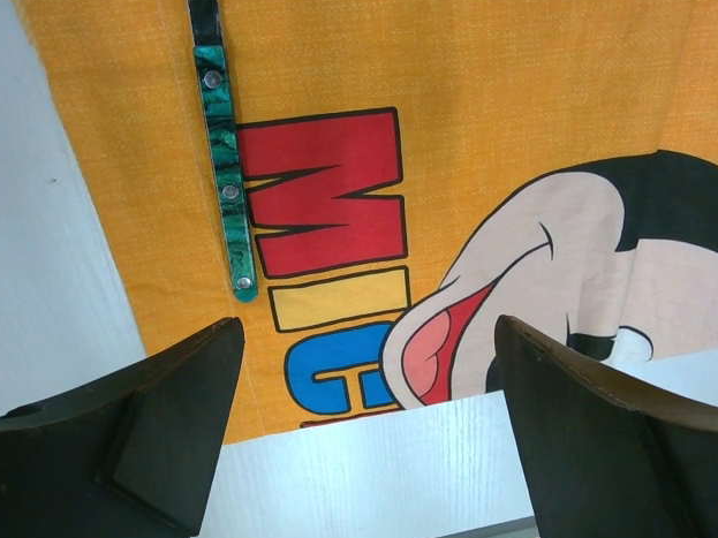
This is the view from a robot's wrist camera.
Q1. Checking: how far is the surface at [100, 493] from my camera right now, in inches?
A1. 2.9 inches.

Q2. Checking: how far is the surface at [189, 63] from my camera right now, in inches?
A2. 7.1 inches.

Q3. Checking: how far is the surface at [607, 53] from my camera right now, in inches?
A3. 8.1 inches.

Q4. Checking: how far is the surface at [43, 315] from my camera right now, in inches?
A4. 8.6 inches.

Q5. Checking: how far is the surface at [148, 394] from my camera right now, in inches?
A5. 3.4 inches.

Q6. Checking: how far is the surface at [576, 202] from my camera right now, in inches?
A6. 9.3 inches.

